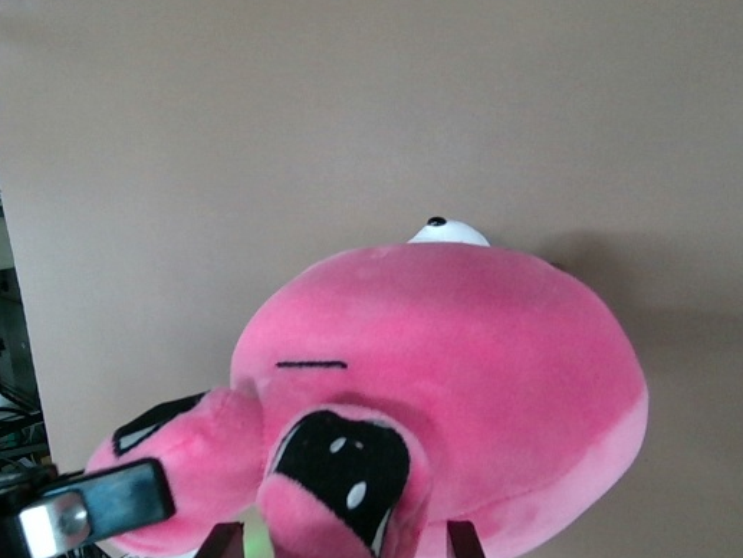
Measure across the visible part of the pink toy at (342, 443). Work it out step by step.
Physical size: about 19.4 cm
Edge pixels: (120, 546), (614, 319)
Size in pixels = sqrt((614 - 120)^2 + (546 - 319)^2) = 544 px
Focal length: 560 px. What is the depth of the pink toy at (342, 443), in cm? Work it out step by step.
Distance = focal length * physical size / size in pixels = 560 * 19.4 / 544 = 20.0 cm
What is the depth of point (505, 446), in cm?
18.4
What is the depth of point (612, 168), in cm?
44.6
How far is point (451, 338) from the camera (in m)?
0.195
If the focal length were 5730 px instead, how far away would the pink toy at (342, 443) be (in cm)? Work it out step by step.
Distance = focal length * physical size / size in pixels = 5730 * 19.4 / 544 = 204.3 cm
